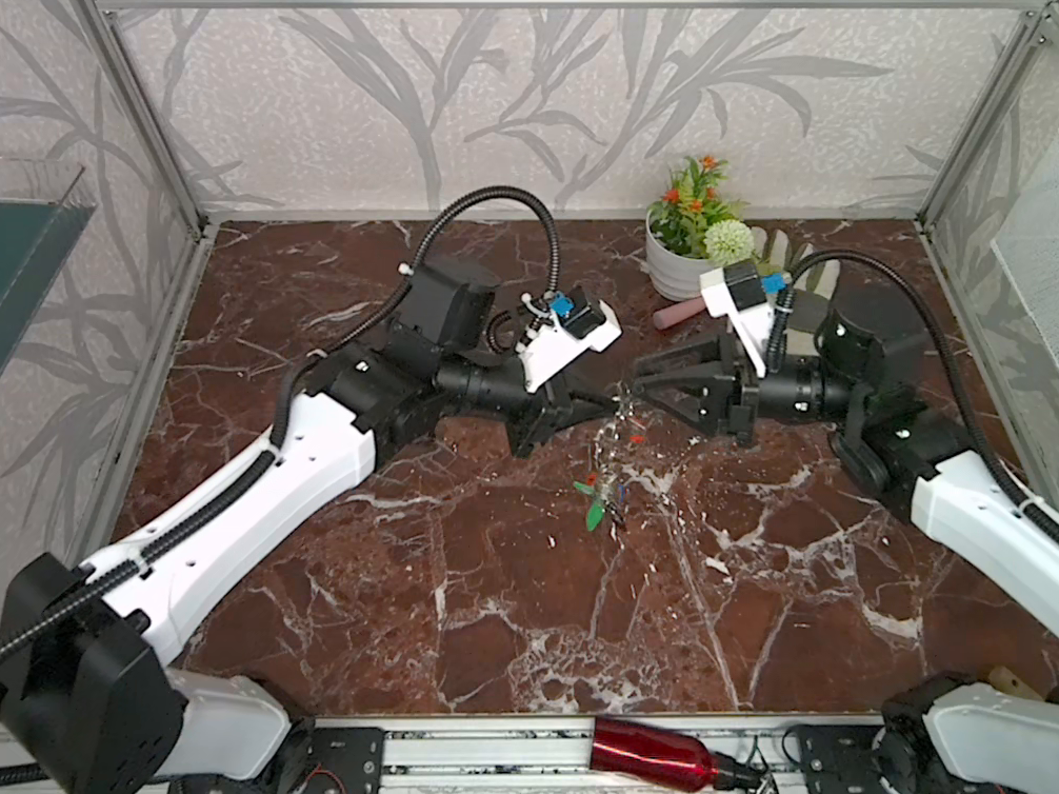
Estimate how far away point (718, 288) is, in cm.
62.2
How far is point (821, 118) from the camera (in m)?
1.155
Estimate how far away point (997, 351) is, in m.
1.130
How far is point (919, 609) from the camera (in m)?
0.854
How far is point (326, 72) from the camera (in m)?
1.081
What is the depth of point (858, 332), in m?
0.586
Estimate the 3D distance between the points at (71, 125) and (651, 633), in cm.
92.3
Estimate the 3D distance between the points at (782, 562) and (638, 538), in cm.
16.5
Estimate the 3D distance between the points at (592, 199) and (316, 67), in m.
0.470
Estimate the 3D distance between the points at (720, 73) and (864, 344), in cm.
61.4
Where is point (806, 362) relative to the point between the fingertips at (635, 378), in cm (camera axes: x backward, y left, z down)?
2.3, -14.4, -1.6
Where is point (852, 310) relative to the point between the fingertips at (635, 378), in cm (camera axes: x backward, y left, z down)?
9.0, -15.5, -6.4
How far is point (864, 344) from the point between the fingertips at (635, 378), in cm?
19.3
